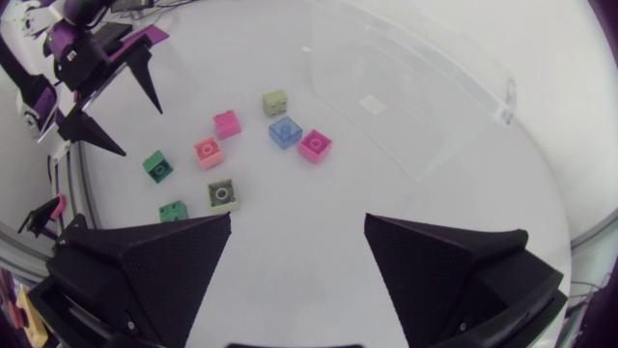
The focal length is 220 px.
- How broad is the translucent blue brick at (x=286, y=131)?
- 3.6cm
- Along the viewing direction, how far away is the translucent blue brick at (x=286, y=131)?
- 28.3cm
